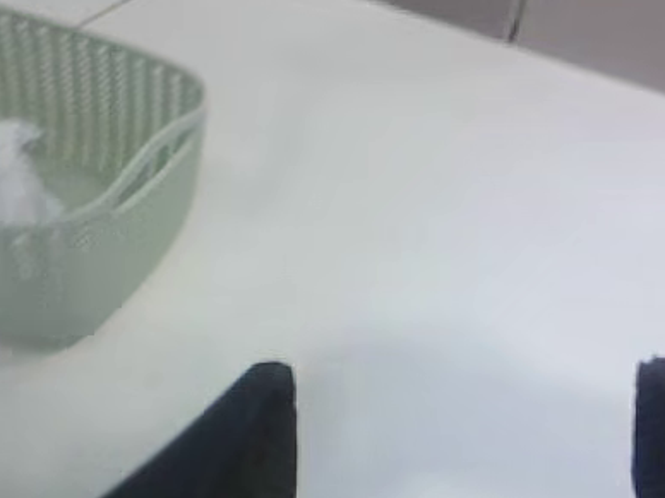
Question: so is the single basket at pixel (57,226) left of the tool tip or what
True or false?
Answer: true

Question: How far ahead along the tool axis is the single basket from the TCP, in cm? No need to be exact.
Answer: Moving straight along its axis, the tool tip reaches the level of the single basket after 20 centimeters.

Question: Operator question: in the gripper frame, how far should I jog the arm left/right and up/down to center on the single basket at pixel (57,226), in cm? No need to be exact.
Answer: To center the single basket at pixel (57,226) on the tool axis, the gripper moves 16 centimeters to the left and 6 centimeters down.

